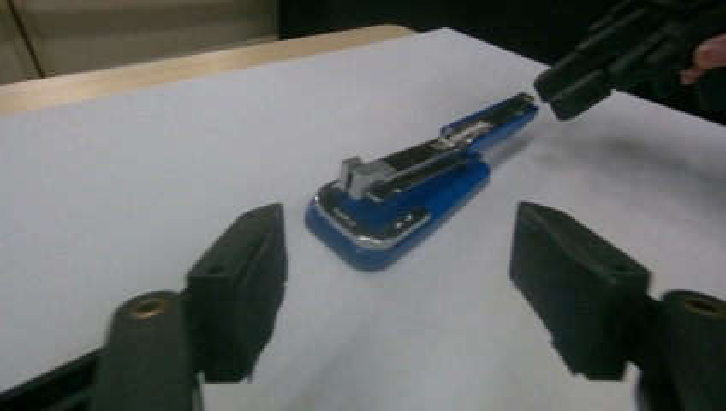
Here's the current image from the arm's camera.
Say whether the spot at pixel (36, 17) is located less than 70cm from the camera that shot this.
No

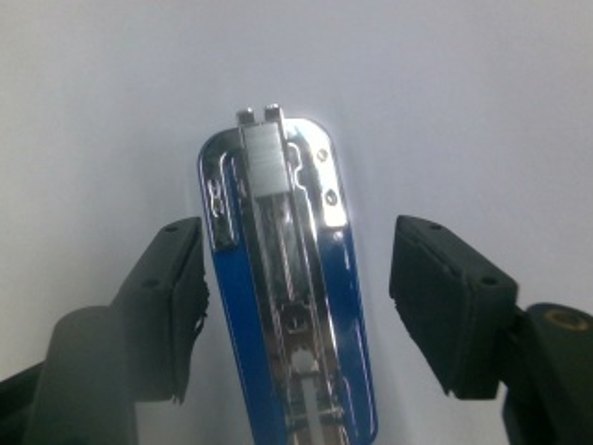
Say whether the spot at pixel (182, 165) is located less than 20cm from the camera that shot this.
Yes

